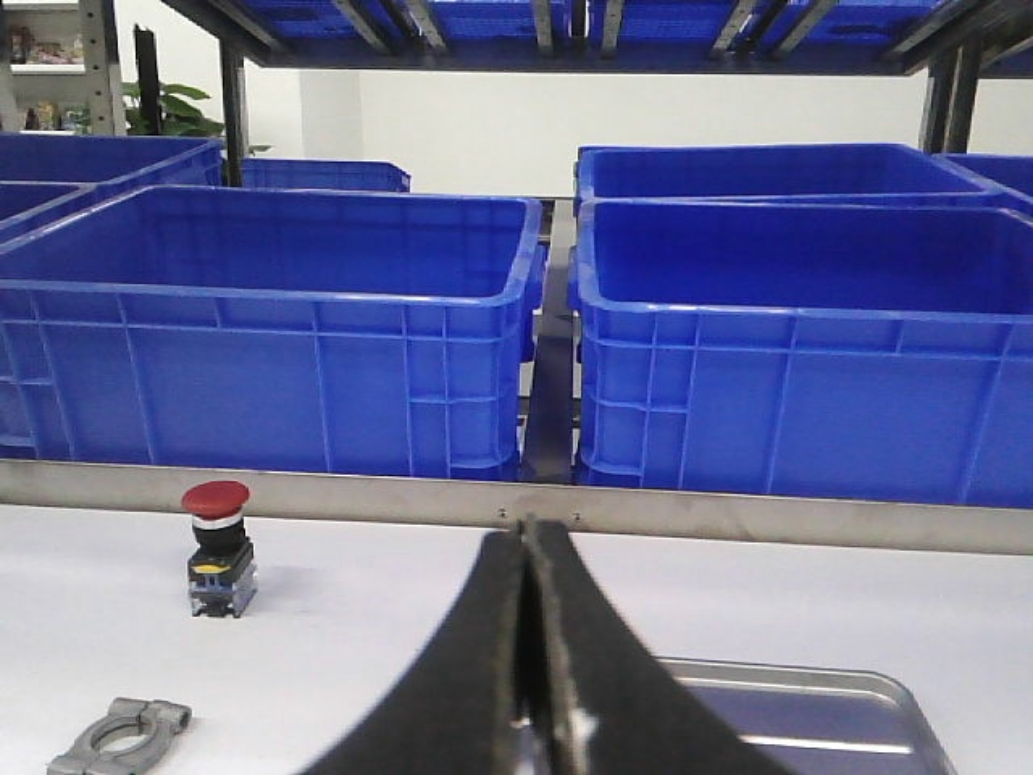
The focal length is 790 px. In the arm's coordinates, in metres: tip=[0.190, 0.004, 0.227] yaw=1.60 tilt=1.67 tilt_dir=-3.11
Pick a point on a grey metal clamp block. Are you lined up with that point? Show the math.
Grey metal clamp block: pixel (158, 719)
Where the gripper would land, going straight down: below the picture
Offset right in the picture ≈ -0.182 m
Offset up in the picture ≈ 0.227 m
Picture right, in the arm's axes = (cos(yaw), sin(yaw)) = (cos(1.60), sin(1.60)) = (-0.029, 1.000)
Picture up, in the arm's axes = (-sin(yaw), cos(yaw)) = (-1.000, -0.029)
Move = offset right · picture right + offset up · picture up = -0.182 · (-0.029, 1.000) + 0.227 · (-1.000, -0.029) = (-0.222, -0.189) m
New position = tip + move = (0.190, 0.004) + (-0.222, -0.189) = (-0.032, -0.185) m
Distance to move = √((-0.222)² + (-0.189)²) = 0.292 m
Lined up (within 0.02 m)? 0.292 ≥ 0.02, so no
